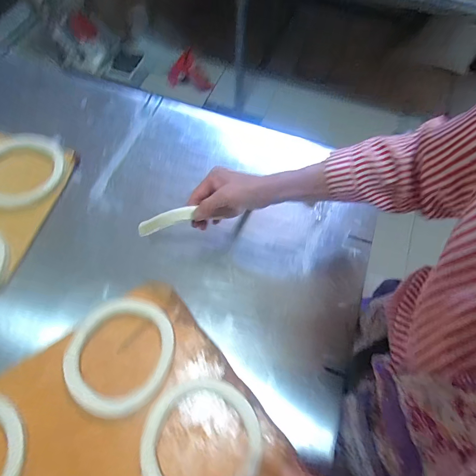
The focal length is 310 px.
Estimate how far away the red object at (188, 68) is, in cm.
152.3
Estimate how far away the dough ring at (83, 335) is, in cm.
46.0
